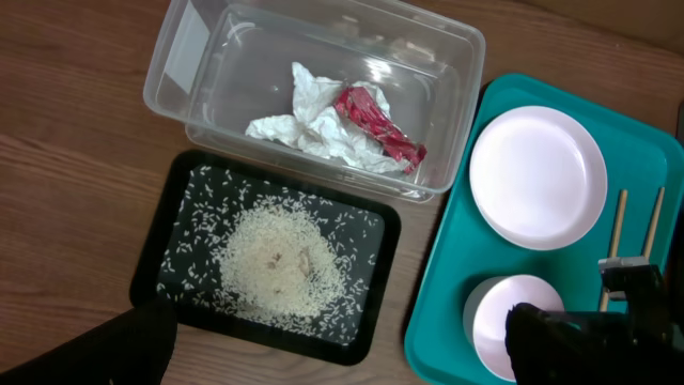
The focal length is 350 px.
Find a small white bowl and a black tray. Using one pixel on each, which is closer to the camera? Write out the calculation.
Small white bowl: at (538, 165), depth ≈ 46.5 cm
Black tray: at (200, 317), depth ≈ 40.7 cm
Compare the depths: 40.7 < 46.5
Closer: black tray
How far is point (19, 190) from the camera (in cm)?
40.7
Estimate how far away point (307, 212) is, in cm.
43.1
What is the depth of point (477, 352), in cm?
40.8
